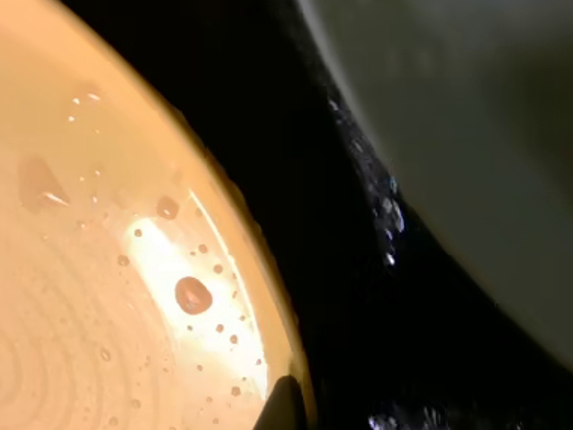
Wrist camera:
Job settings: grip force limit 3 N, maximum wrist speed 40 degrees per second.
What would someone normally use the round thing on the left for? It looks like a dish, which is normally used for holding or serving food.
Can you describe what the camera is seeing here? A yellow-orange dish with water droplets on it fills the left side, with bright light reflecting off its surface. A greyish-green curved object sits at the upper right, and the area between them is very dark with a few wet-looking glints.
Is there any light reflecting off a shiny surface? Yes, there is.
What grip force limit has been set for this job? The grip force limit is 3 N.
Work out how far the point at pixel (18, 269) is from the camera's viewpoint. 10.6 cm
